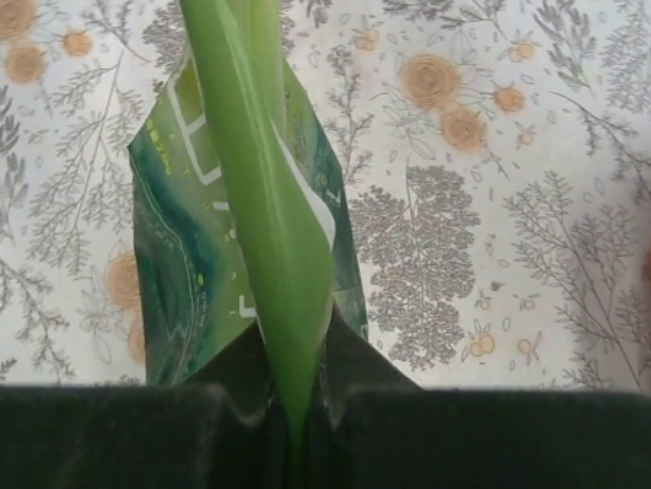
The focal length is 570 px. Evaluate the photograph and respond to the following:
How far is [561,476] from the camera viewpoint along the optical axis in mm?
33

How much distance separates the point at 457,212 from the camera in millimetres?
377

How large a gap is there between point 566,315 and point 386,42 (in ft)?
0.713

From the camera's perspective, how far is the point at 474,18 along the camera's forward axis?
0.396m

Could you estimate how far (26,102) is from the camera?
38.4cm

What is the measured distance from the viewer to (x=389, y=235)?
1.229 ft

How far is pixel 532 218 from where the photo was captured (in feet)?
1.238

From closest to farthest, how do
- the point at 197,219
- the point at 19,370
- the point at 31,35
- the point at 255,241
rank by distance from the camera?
the point at 255,241, the point at 197,219, the point at 19,370, the point at 31,35

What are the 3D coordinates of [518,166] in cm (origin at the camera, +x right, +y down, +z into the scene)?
(12.9, -5.2, 38.2)

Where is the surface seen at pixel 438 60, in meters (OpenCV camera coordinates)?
(0.078, -0.128, 0.391)

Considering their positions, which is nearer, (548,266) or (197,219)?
(197,219)

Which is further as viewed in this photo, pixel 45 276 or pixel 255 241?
pixel 45 276

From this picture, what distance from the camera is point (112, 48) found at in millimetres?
389

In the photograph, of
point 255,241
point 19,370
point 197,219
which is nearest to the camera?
point 255,241

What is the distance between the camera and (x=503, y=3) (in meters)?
0.397

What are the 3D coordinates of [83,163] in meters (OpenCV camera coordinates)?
(-0.164, -0.055, 0.379)

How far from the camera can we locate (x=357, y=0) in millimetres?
396

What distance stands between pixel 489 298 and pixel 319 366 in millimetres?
301

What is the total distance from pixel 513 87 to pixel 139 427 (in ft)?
1.313

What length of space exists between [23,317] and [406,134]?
0.916ft

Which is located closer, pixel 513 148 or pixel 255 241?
pixel 255 241

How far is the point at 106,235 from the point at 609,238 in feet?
1.084
